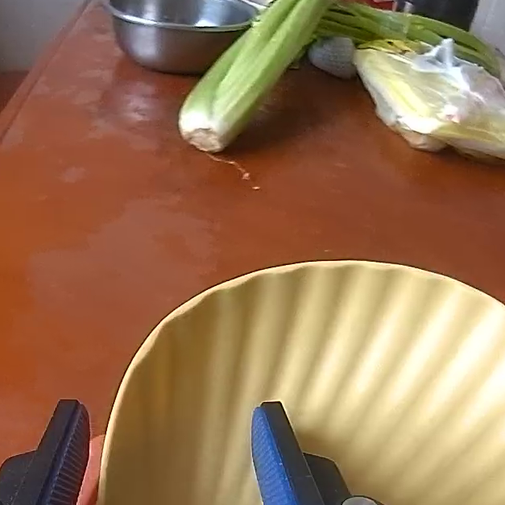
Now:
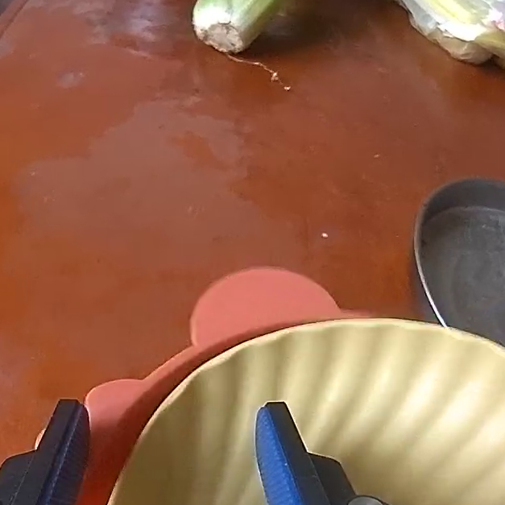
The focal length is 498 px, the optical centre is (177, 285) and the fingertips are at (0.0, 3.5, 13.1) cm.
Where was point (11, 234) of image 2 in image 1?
[25, 312]
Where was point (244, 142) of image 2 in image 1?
[215, 239]
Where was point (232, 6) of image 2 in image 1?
[212, 113]
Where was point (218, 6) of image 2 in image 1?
[201, 112]
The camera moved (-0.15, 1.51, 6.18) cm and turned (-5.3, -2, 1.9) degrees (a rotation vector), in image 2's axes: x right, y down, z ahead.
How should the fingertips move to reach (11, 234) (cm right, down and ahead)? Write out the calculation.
Same point in image 1: (25, 312)
Lens distortion: too large to triangulate
Depth: about 20.4 cm
Right of the camera: about -7.1 cm
Down from the camera: about -2.2 cm
From the fingertips = (right, down, depth) - fingertips = (-7.1, -2.2, 20.4) - (0.0, 3.5, 13.1) = (-7.1, -5.7, 7.3) cm
Is that point where the fingertips would close? no
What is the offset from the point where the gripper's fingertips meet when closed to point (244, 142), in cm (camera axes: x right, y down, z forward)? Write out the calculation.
Same point in image 1: (215, 239)
Lens distortion: too large to triangulate
Depth: about 25.0 cm
Right of the camera: about 3.5 cm
Down from the camera: about -7.5 cm
From the fingertips = (right, down, depth) - fingertips = (3.5, -7.5, 25.0) - (0.0, 3.5, 13.1) = (3.5, -11.0, 11.9) cm
Is that point where the fingertips would close? no
